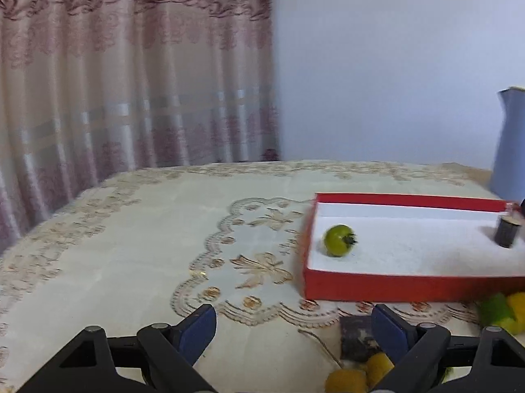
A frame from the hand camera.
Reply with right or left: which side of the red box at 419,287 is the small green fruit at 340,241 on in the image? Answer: left
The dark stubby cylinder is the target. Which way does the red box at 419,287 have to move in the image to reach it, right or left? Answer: right
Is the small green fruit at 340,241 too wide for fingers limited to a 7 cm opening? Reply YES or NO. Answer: NO
